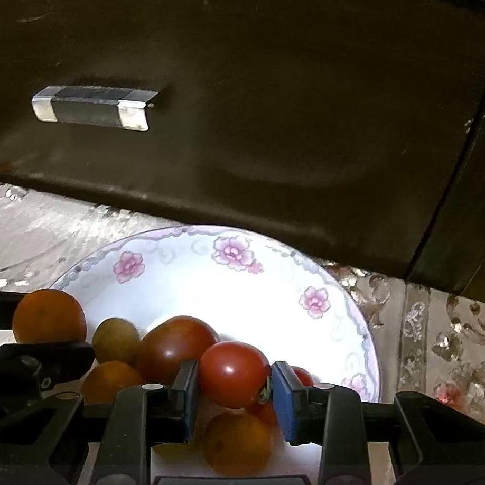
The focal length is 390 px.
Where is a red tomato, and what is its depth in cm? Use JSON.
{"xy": [232, 369], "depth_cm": 13.7}
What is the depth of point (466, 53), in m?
0.144
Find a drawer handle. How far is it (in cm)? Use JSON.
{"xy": [103, 106], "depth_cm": 21.3}
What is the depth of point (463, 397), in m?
0.199
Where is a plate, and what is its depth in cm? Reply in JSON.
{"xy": [253, 287], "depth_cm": 23.4}
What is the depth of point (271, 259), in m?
0.233
